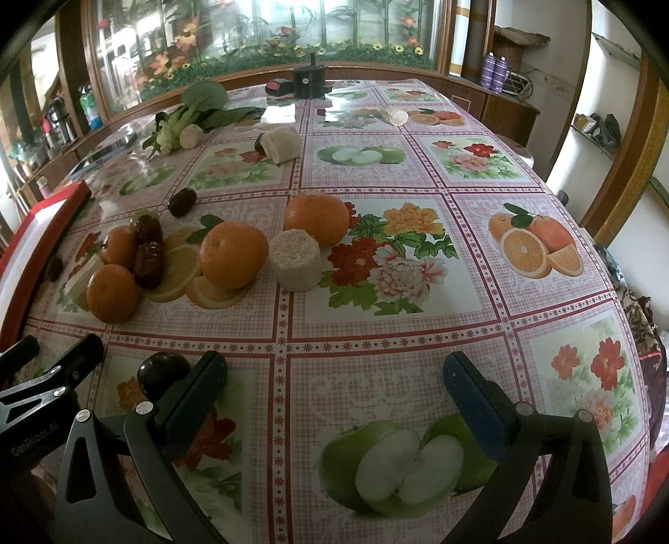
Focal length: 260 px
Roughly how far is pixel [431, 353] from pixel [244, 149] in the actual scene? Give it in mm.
258
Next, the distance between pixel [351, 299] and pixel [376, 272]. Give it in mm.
23
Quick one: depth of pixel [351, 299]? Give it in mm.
133
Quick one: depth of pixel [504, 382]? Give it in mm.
99
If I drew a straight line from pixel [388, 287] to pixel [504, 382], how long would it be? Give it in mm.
81
